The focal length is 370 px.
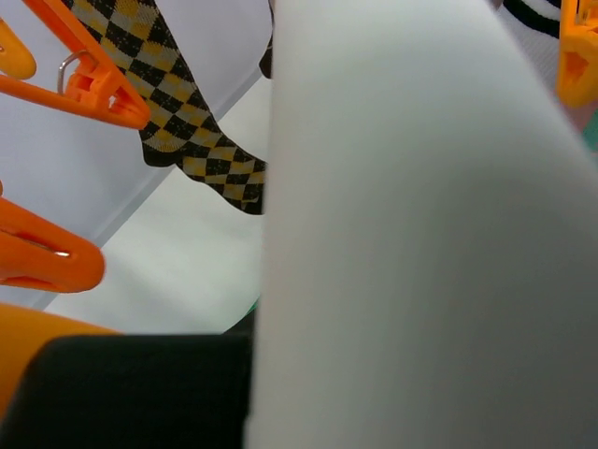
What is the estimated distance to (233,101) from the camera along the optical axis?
2.274 ft

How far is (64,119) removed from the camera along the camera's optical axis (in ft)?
1.592

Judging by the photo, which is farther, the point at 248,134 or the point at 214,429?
the point at 248,134

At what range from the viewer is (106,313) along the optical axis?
1.792 feet

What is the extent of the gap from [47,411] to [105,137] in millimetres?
603

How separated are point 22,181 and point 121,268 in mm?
180

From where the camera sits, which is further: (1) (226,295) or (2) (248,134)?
(2) (248,134)

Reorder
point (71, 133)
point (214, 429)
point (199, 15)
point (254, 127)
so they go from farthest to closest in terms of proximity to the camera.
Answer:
1. point (254, 127)
2. point (199, 15)
3. point (71, 133)
4. point (214, 429)

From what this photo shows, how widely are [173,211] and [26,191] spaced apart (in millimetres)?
198

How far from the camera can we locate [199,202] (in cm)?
60.5

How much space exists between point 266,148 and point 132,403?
620 millimetres

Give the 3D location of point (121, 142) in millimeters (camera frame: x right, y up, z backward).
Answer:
(-287, 131, -572)

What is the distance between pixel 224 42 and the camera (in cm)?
63.6

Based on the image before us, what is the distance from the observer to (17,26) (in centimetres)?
40.0

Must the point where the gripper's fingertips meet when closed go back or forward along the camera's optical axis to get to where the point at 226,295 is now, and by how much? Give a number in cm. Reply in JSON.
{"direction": "forward", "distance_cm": 38.2}

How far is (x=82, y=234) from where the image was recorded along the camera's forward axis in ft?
1.954

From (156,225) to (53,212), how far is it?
145mm

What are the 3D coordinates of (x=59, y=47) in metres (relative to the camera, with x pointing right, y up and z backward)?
(-0.299, 0.218, -0.441)

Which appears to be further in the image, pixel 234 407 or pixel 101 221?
pixel 101 221

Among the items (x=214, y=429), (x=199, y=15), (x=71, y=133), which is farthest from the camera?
(x=199, y=15)

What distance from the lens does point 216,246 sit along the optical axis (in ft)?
1.859

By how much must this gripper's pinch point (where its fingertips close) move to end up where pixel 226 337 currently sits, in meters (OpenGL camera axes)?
(-0.006, 0.008, 0.113)

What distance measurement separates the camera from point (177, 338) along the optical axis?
3.5 centimetres

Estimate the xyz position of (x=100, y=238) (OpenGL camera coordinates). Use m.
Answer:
(-0.342, -0.020, -0.609)

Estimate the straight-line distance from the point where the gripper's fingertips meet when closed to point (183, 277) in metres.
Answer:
0.446

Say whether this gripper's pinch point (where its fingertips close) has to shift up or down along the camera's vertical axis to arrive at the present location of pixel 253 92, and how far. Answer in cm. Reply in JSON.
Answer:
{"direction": "up", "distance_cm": 27.2}

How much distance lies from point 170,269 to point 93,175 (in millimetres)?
188
